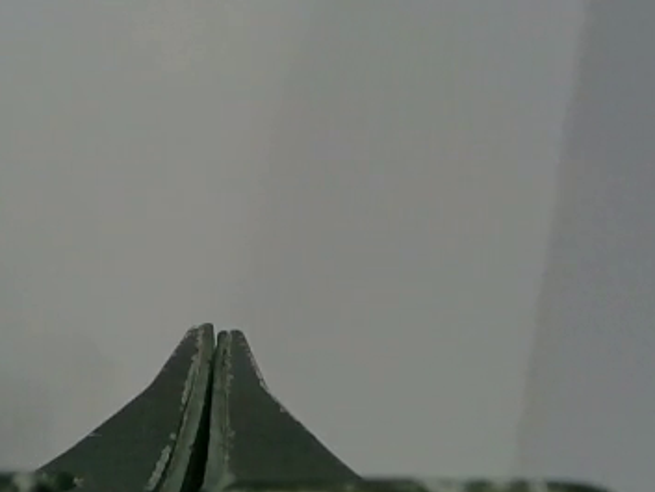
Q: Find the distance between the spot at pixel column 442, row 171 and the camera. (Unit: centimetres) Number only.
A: 60.3
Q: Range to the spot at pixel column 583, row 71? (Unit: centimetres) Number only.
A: 58.8
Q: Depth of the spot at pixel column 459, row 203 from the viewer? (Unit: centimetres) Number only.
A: 61.6
